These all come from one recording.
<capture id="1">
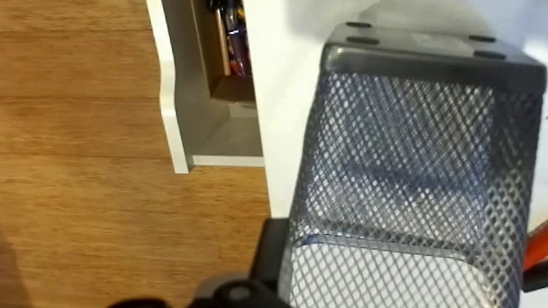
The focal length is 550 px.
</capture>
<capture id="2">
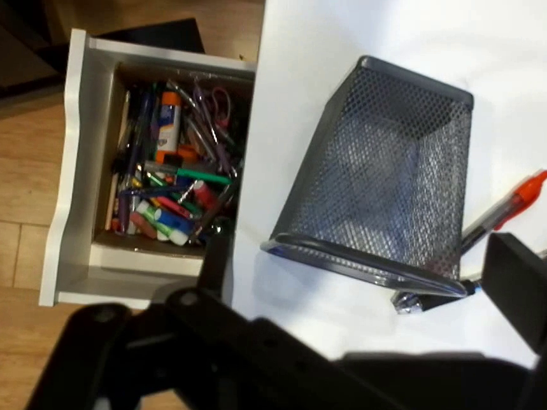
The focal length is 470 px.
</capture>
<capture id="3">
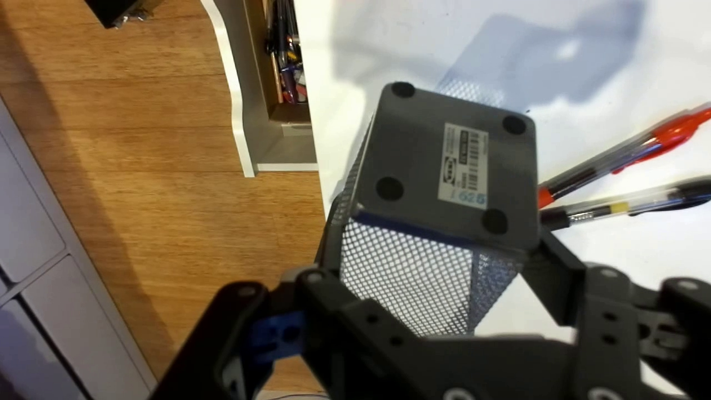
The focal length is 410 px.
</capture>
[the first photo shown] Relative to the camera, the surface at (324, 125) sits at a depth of 178 millimeters.
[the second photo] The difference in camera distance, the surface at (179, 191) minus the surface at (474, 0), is 308 millimeters.
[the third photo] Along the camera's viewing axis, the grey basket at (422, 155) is 149 millimeters out.
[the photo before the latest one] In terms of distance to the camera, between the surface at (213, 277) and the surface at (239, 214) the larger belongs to the surface at (239, 214).
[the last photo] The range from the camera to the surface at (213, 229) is 1337 millimeters.
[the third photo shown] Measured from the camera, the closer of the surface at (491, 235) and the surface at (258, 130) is the surface at (491, 235).
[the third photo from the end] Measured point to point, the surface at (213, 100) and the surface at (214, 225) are 705 millimeters apart.
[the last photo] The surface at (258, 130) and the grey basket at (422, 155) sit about 517 millimeters from each other.
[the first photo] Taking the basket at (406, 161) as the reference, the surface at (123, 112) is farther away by 1042 millimeters.
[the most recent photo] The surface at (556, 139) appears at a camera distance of 247 millimeters.
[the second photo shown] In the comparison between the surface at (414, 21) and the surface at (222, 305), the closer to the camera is the surface at (222, 305).
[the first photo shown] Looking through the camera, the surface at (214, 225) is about 1286 millimeters away.
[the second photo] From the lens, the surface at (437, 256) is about 239 millimeters away.
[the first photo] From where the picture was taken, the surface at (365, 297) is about 178 millimeters away.
